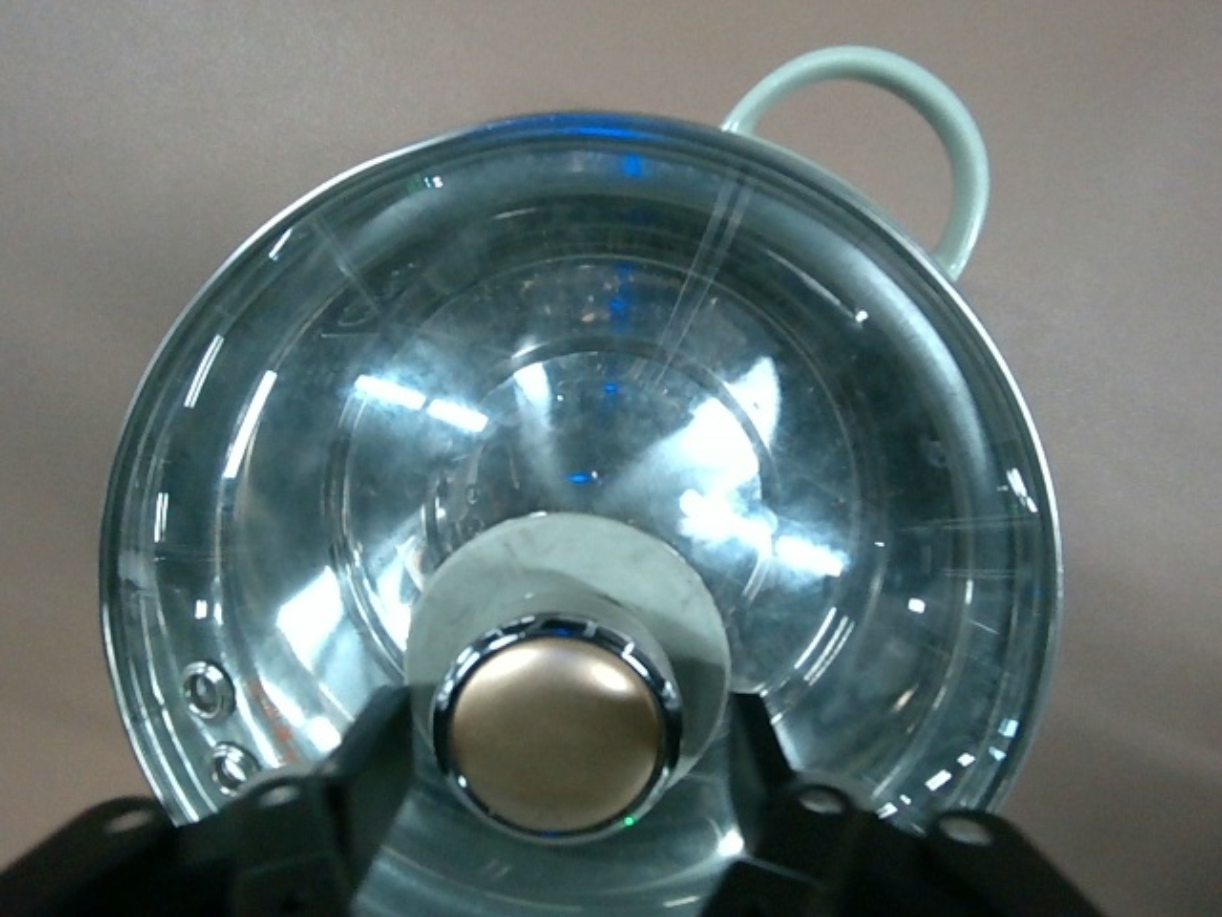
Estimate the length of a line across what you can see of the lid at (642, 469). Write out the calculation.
Actual size ~ 22.4 cm
Endpoints: (116, 464), (1046, 473)
Size in pixels = sqrt((1046 - 116)**2 + (473 - 464)**2) = 930 px
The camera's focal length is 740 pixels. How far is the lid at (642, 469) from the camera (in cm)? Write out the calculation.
Depth = focal length * actual size / size in pixels = 740 * 22.4 / 930 = 17.8 cm
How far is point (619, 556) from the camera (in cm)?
14.4
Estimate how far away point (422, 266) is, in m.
0.185
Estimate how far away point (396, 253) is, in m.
0.181
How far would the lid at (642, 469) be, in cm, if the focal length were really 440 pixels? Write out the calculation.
Depth = focal length * actual size / size in pixels = 440 * 22.4 / 930 = 10.6 cm
